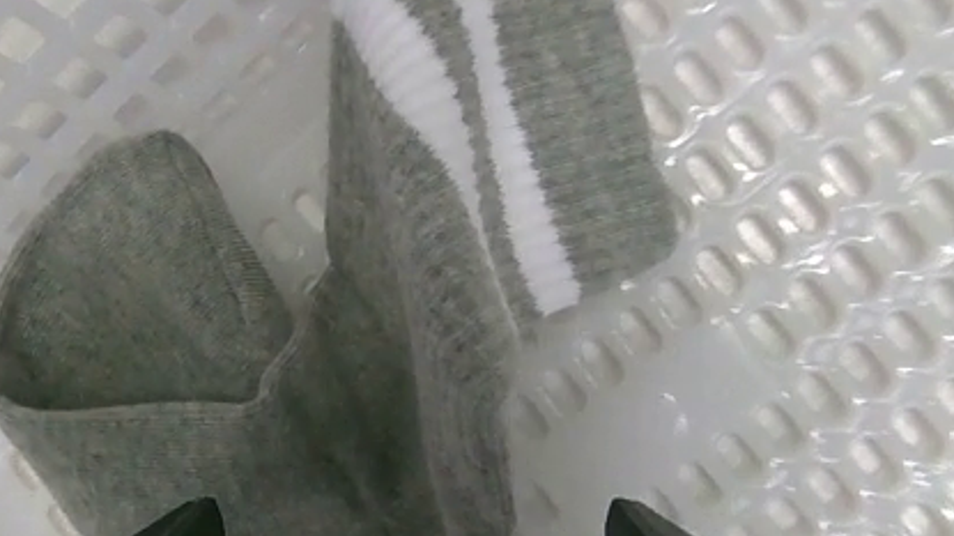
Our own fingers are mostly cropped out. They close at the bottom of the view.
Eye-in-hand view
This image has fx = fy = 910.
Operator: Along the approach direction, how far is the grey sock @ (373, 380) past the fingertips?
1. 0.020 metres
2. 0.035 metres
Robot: 2
